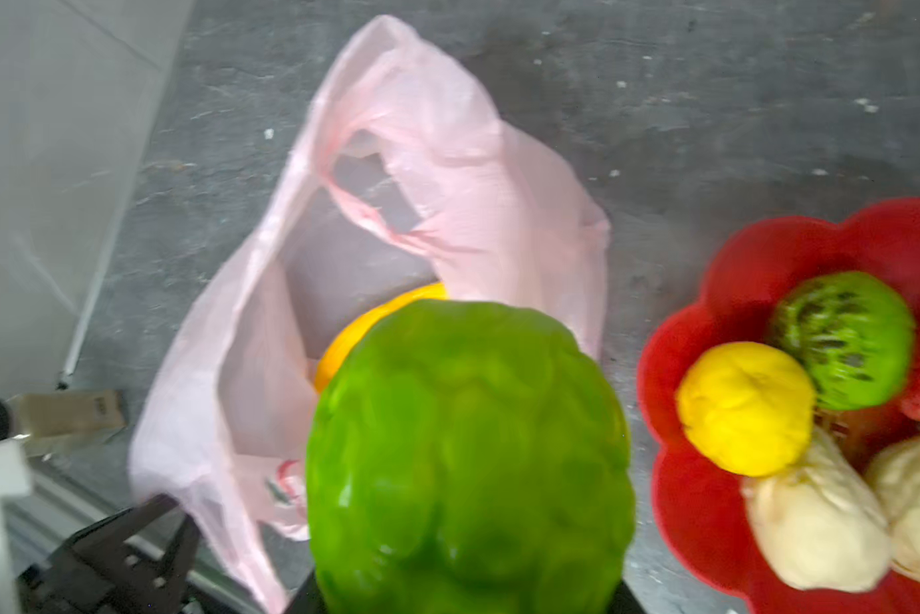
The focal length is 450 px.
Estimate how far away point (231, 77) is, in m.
0.468
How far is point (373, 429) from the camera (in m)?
0.072
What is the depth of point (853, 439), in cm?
28.8
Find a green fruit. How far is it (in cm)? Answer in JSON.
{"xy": [467, 463], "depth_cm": 6.8}
